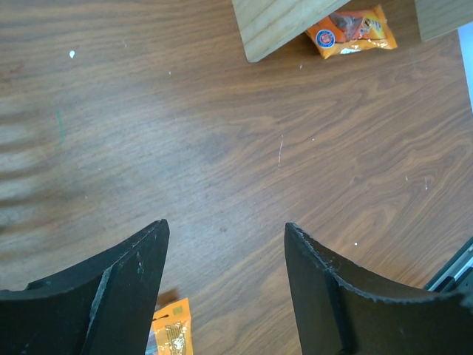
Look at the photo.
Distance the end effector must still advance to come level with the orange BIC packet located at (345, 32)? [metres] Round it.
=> 0.32 metres
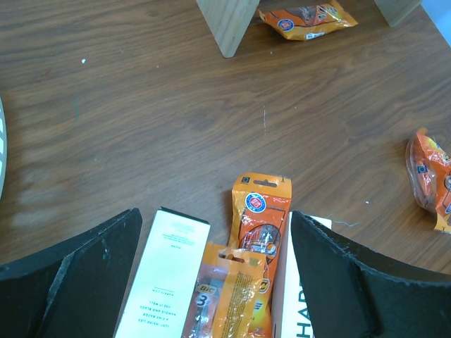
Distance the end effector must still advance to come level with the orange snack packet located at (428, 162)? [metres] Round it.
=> 0.21 metres
